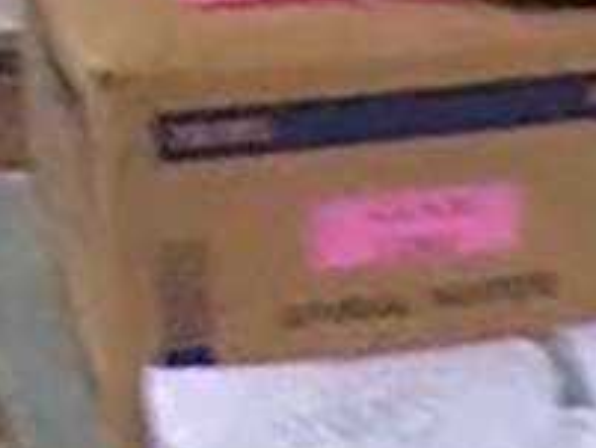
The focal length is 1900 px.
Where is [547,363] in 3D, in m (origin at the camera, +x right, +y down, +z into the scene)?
(0.173, 0.097, 1.318)

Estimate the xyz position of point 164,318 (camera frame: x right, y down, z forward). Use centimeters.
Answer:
(-9.9, 7.0, 141.9)

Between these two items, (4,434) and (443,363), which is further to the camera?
(4,434)

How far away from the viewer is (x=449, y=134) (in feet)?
4.560

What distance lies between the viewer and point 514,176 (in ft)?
4.582

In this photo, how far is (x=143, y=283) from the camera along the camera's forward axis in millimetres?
1413

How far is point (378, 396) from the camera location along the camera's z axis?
51.57 inches

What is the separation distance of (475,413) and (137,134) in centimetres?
30.5

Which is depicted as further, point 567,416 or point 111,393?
point 111,393

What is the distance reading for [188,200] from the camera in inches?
53.90

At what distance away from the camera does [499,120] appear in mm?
1396

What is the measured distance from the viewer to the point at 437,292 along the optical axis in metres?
1.409

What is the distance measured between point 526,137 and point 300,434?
0.282 metres

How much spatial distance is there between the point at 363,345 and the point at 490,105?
0.658 feet

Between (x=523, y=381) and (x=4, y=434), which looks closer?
(x=523, y=381)

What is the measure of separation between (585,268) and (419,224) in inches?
5.05

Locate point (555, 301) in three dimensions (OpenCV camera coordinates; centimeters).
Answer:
(19.3, 5.8, 141.9)

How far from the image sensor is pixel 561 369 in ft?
4.308

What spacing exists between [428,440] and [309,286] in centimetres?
14.7

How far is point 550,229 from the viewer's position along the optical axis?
1408mm

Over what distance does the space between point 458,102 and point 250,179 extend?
162 mm
